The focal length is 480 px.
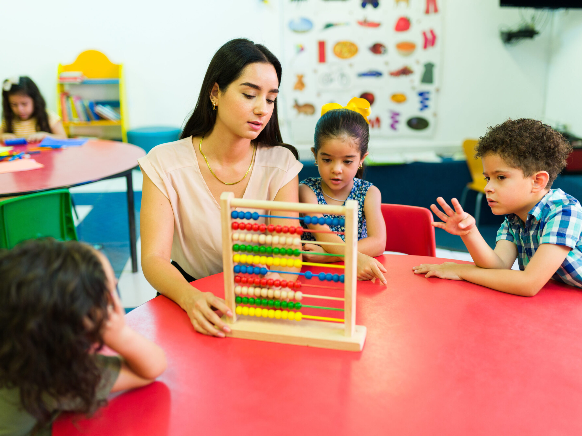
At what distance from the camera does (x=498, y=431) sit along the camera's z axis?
87 centimetres

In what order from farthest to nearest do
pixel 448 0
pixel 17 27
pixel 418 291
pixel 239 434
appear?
pixel 17 27, pixel 448 0, pixel 418 291, pixel 239 434

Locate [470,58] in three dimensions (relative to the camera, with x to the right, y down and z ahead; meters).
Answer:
(1.90, -1.69, 5.09)

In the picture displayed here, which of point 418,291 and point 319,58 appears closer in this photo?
point 418,291

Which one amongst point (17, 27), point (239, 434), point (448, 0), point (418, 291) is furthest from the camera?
point (17, 27)

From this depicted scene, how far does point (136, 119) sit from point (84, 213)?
1.88m

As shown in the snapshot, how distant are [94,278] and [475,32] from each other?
5.19 meters

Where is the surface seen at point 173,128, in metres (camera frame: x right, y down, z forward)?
(-1.48, -1.13, 6.05)

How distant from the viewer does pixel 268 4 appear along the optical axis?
564 cm

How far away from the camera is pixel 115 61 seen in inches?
241

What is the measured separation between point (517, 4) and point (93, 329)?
462cm

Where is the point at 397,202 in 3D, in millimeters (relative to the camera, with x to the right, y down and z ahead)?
(1075, -160, 4852)

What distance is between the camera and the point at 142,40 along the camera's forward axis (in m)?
6.07

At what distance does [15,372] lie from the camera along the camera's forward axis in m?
0.79

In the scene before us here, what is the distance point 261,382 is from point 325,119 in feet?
4.19

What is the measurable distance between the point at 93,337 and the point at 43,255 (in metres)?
0.16

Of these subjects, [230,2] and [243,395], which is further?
[230,2]

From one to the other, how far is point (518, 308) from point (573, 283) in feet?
0.91

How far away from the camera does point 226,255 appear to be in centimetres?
118

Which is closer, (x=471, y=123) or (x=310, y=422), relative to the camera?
(x=310, y=422)

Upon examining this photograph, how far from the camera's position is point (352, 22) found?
16.7 feet

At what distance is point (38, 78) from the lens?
20.1ft

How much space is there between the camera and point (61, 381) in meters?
0.81
